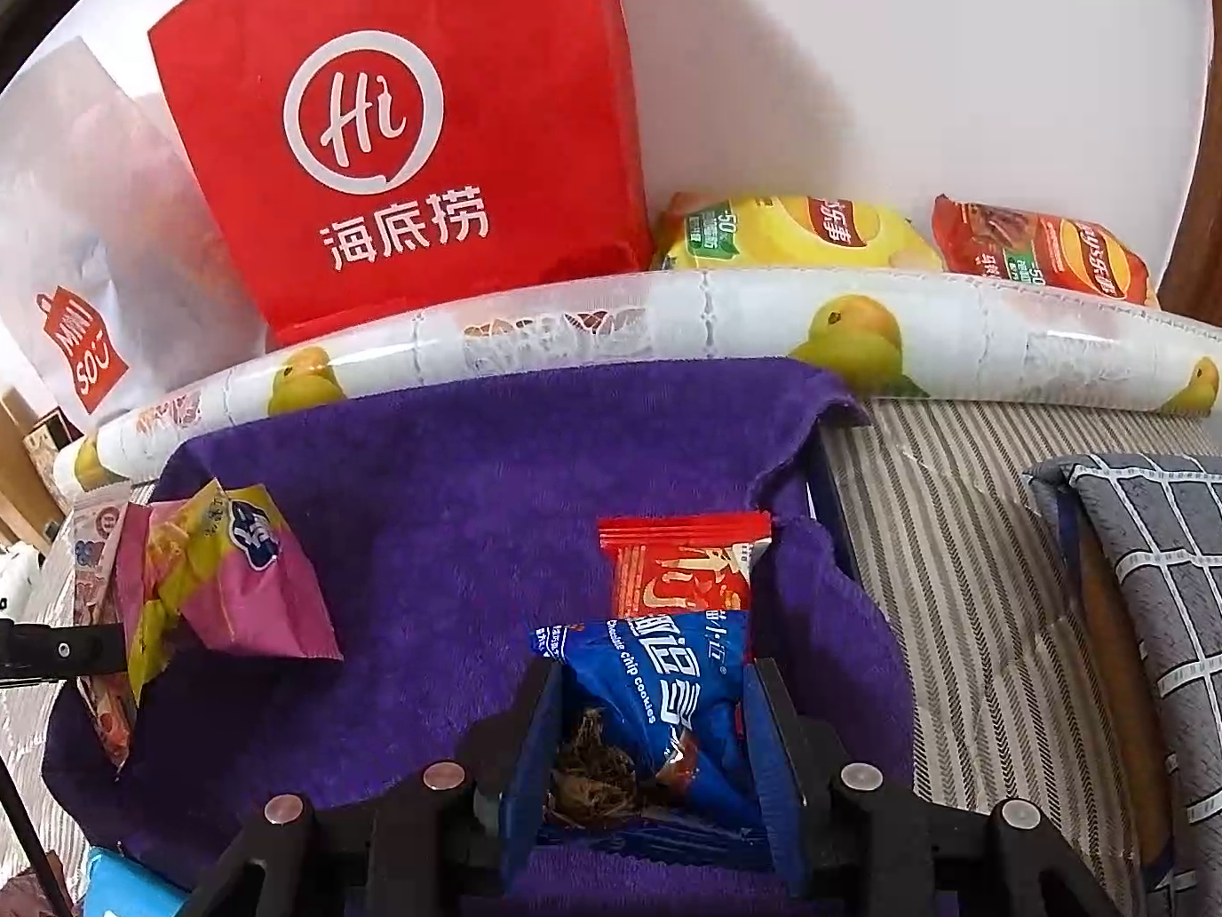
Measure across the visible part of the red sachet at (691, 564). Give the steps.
True size ≈ 4.2 cm
Opposite edges: (613, 569), (752, 561)
Apparent size = sqrt((752 - 613)^2 + (569 - 561)^2) = 139 px
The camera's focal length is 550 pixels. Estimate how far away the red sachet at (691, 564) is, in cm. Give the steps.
Depth = focal length * true size / apparent size = 550 * 4.2 / 139 = 16.6 cm
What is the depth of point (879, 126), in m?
0.256
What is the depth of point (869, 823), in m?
0.065
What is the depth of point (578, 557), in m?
0.191
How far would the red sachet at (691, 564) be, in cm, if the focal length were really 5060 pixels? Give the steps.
Depth = focal length * true size / apparent size = 5060 * 4.2 / 139 = 152.9 cm
